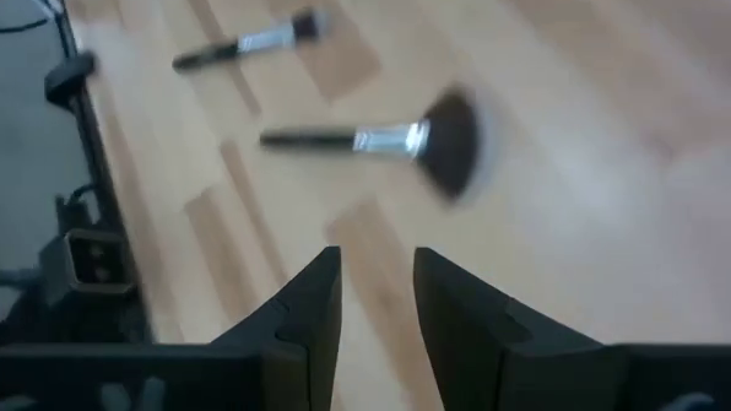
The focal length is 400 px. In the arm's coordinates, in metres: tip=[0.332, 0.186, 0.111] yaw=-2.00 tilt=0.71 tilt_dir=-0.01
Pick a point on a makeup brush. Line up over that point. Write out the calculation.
Makeup brush: at (304, 28)
Going straight down, the gripper lands at: (433, 283)
Error right in the image: about -0.080 m
Error up in the image: about 0.181 m
Image right, in the arm's axes = (cos(yaw), sin(yaw)) = (cos(-2.00), sin(-2.00)) = (-0.416, -0.909)
Image up, in the arm's axes = (-sin(yaw), cos(yaw)) = (0.909, -0.416)
Move = error right * image right + error up * image up = -0.080 * (-0.416, -0.909) + 0.181 * (0.909, -0.416) = (0.198, -0.003) m
Target = tip + move = (0.332, 0.186) + (0.198, -0.003) = (0.530, 0.183) m
Distance to move = sqrt(0.198^2 + (-0.003)^2) = 0.198 m
Already lined up (within 0.02 m)? 0.198 >= 0.02, so no
